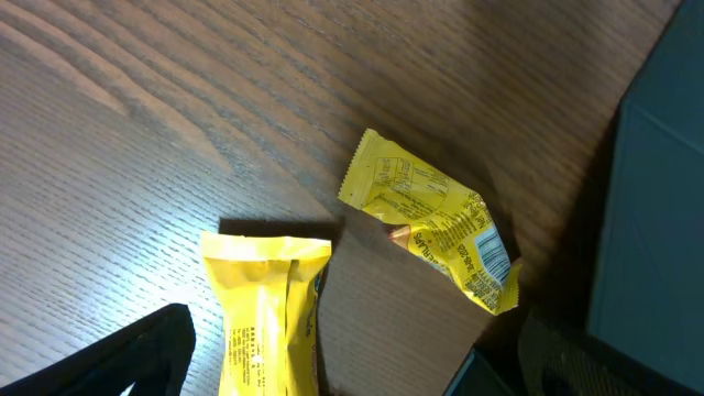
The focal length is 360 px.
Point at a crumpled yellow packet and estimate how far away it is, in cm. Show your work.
Position in the image: (428, 220)
Edge pixels: (355, 156), (518, 280)
Span in pixels = √((518 − 355)² + (280 − 156)²) = 205 px
Real span ≈ 10.3 cm
Distance from the camera = focal length × real span ÷ span in pixels = 360 × 10.3 ÷ 205 = 18.1 cm
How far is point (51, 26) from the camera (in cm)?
17.4
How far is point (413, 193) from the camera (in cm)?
16.2
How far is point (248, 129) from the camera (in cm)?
18.7
